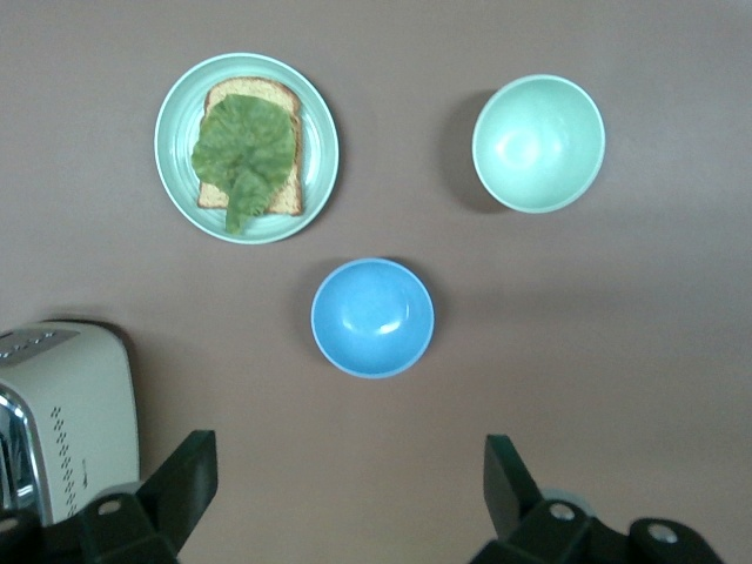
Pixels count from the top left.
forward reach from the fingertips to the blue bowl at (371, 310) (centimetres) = 37
